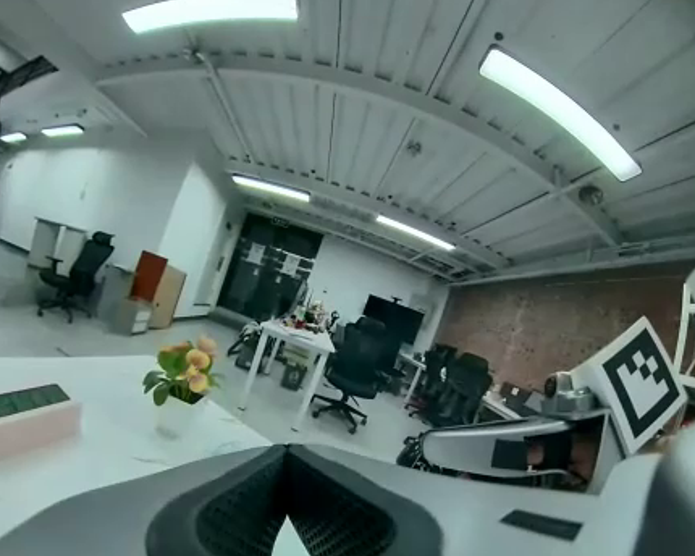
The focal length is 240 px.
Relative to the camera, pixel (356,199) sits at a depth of 3.82m.
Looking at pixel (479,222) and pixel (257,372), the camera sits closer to pixel (257,372).
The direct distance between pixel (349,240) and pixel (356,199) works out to 1.17m.
